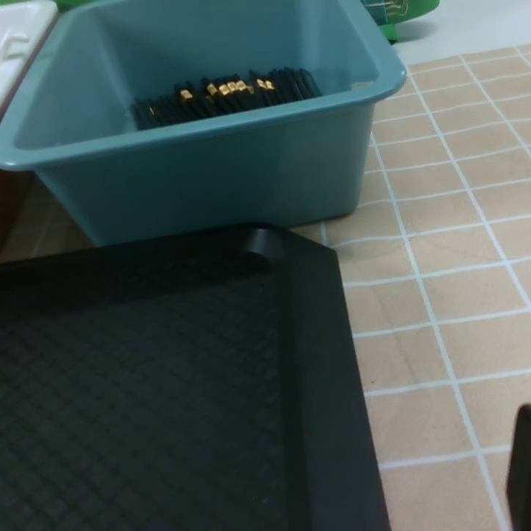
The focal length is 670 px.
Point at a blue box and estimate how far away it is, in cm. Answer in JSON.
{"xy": [264, 164], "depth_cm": 38.7}
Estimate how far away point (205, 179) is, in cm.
38.9
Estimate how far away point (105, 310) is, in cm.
38.4
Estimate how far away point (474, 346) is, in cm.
33.4
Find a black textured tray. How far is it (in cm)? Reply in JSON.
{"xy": [110, 388], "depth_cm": 33.4}
